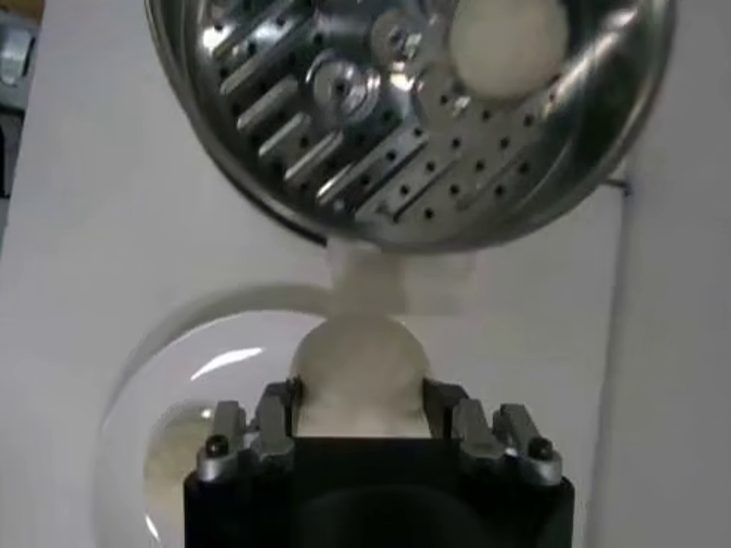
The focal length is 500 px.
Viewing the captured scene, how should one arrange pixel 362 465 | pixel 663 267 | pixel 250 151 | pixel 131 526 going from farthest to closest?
pixel 663 267
pixel 131 526
pixel 250 151
pixel 362 465

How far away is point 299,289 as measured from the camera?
466 mm

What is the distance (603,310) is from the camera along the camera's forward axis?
1.662 feet

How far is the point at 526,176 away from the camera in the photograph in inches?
13.76

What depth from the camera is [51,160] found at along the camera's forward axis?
1.442 feet

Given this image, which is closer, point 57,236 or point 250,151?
point 250,151

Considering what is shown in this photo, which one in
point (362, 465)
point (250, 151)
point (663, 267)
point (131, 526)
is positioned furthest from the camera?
point (663, 267)

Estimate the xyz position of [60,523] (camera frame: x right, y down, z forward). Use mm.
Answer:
(-272, 222, 419)

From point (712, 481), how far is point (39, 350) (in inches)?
22.43

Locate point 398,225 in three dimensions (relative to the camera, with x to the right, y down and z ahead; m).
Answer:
(0.021, -0.032, 0.334)

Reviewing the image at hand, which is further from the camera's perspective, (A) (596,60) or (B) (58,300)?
(B) (58,300)

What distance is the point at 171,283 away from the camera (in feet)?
1.47

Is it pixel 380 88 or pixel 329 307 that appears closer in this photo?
pixel 380 88

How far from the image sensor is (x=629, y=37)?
310mm

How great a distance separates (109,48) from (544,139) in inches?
15.69

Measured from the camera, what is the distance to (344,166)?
1.074 ft

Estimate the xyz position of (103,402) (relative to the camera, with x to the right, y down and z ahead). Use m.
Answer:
(-0.238, 0.117, 0.433)

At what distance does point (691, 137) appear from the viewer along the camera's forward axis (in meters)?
0.46

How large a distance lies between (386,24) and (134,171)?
0.882 feet

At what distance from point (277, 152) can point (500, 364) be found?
12.00 inches

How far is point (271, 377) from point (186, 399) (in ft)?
0.26

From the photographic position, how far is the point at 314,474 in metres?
0.15

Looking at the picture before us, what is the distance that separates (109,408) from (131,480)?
67 mm
